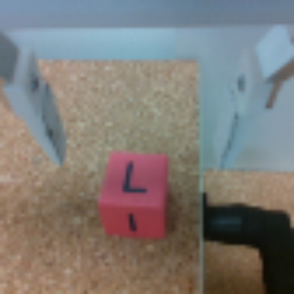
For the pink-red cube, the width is 3.2 cm.
